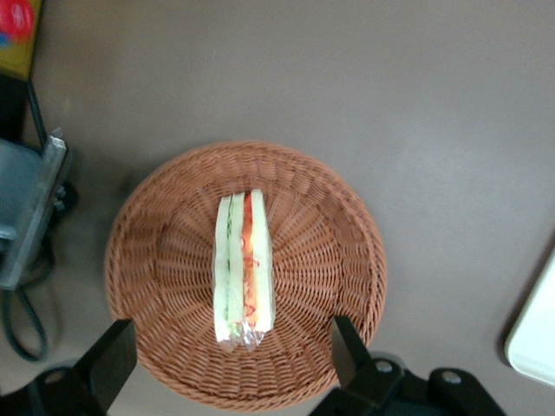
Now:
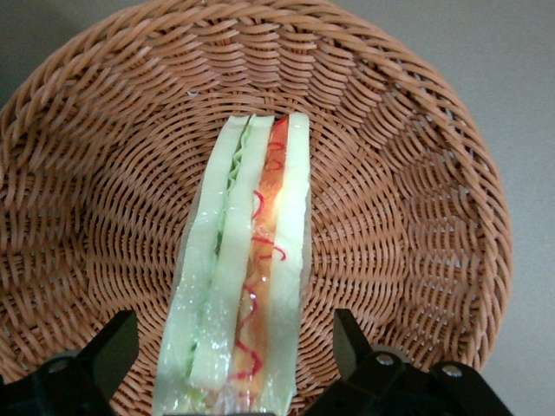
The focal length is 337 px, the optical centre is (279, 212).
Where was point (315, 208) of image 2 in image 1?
[278, 235]
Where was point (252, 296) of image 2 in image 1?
[247, 284]
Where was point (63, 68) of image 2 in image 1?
[138, 199]
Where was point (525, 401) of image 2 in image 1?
[438, 320]
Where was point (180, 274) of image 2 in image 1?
[215, 282]
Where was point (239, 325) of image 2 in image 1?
[244, 297]
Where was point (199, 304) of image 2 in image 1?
[225, 291]
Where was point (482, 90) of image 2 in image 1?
[358, 146]
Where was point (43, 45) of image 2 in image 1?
[115, 179]
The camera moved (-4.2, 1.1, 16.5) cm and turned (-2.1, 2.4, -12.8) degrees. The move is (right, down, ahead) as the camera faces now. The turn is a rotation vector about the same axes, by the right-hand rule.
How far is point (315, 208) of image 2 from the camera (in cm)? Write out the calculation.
Match in image 1: (278, 235)
Lens distortion: small
With the camera's turn undone = (278, 235) rotated by (2.1, -2.4, 12.8) degrees = (260, 220)
Parallax in x = 260 - 315 = -55 px
Pixels from centre = 260 - 279 = -19 px
Depth = (focal length · move right - pixels from centre · move ahead) / parallax = (337 · (-4.2) - (-19) · 16.5) / (-55) = (-1415.4 - (-313.5)) / (-55) = -1101.9 / (-55) = 20.0 cm
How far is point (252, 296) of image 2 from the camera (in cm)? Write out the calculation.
Match in image 1: (247, 284)
Lens distortion: small
With the camera's turn undone = (247, 284) rotated by (2.1, -2.4, 12.8) degrees = (219, 261)
Parallax in y = 261 - 296 = -35 px
Pixels from centre = 261 - 212 = 49 px
Depth = (focal length · move down - pixels from centre · move ahead) / parallax = (337 · 1.1 - 49 · 16.5) / (-35) = (370.7 - 808.5) / (-35) = -437.8 / (-35) = 12.5 cm
